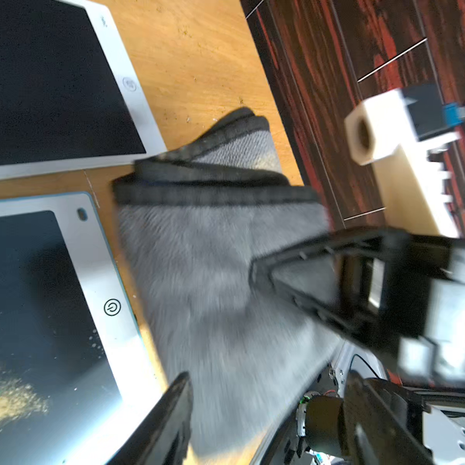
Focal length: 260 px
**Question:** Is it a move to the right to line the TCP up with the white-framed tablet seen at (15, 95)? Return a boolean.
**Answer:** False

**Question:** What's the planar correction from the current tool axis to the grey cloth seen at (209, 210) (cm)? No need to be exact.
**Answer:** It's 3 centimetres left and 4 centimetres up in the gripper's frame.

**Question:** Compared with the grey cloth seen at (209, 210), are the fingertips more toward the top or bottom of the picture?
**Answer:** The fingertips are nearer the bottom of the picture than the grey cloth seen at (209, 210).

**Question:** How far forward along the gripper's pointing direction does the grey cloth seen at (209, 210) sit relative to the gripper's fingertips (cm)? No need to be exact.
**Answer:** Around 7 centimetres forward.

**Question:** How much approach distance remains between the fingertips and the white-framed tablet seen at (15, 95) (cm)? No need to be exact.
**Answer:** 16 centimetres ahead.

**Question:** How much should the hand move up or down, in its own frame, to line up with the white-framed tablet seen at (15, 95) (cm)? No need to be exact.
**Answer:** Move the gripper 9 centimetres up.

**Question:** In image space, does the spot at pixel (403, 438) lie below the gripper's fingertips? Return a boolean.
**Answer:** True.

